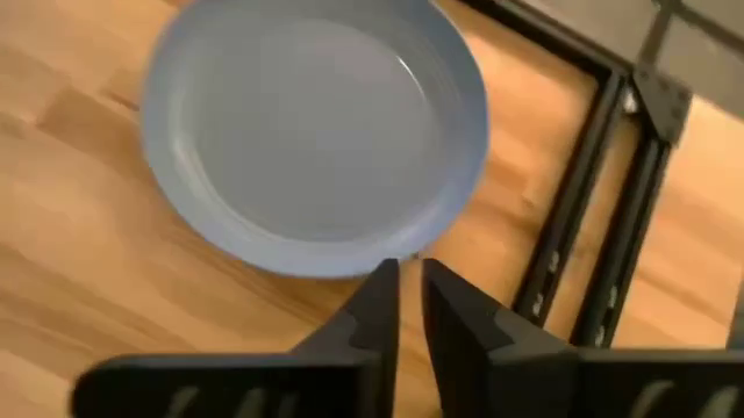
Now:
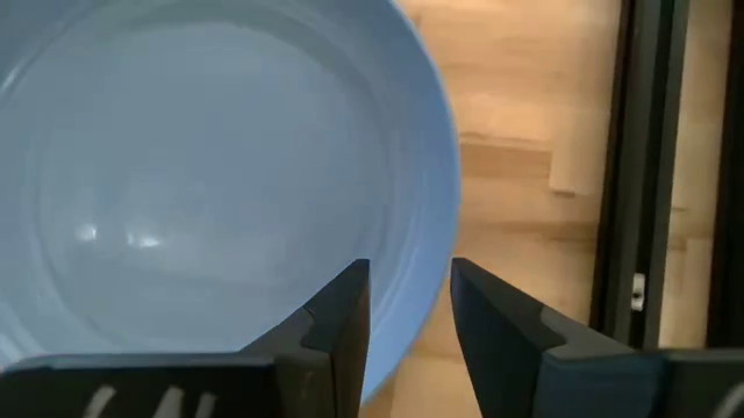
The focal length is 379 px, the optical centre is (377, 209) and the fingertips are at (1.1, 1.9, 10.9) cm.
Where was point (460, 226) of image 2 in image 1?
[469, 201]
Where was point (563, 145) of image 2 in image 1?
[536, 175]
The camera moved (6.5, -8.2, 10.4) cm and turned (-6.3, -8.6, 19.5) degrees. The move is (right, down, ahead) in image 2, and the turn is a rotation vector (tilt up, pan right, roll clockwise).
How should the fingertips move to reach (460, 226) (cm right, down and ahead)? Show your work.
Match in image 1: (469, 201)
Lens distortion: small
With the camera's turn undone = (469, 201) rotated by (6.3, 8.6, -19.5) degrees = (517, 116)
Disparity in y = 116 - 226 = -110 px
Pixels from centre = 116 - 209 = -93 px
Depth = (focal length × move down - pixels from centre × move ahead) / disparity = (379 × (-8.2) - (-93) × 10.4) / (-110) = (-3107.8 - (-967.2)) / (-110) = -2140.6 / (-110) = 19.5 cm
Right of the camera = (x - centre x) × depth / focal length = (460 - 377) × 19.5 / 379 = 4.3 cm
Down from the camera = (y - centre y) × depth / focal length = (226 - 209) × 19.5 / 379 = 0.9 cm
From the fingertips = (right, down, depth) - fingertips = (4.3, 0.9, 19.5) - (1.1, 1.9, 10.9) = (3.2, -1.0, 8.6) cm
Between the fingers? no
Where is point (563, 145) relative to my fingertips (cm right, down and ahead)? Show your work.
Match in image 1: (536, 175)
Lens distortion: small
With the camera's turn undone = (536, 175) rotated by (6.3, 8.6, -19.5) degrees = (581, 62)
Disparity in y = 62 - 145 = -83 px
Pixels from centre = 62 - 209 = -147 px
Depth = (focal length × move down - pixels from centre × move ahead) / disparity = (379 × (-8.2) - (-147) × 10.4) / (-83) = (-3107.8 - (-1528.8)) / (-83) = -1579 / (-83) = 19.0 cm
Right of the camera = (x - centre x) × depth / focal length = (563 - 377) × 19.0 / 379 = 9.3 cm
Down from the camera = (y - centre y) × depth / focal length = (145 - 209) × 19.0 / 379 = -3.2 cm
From the fingertips = (right, down, depth) - fingertips = (9.3, -3.2, 19.0) - (1.1, 1.9, 10.9) = (8.2, -5.1, 8.1) cm
Between the fingers? no
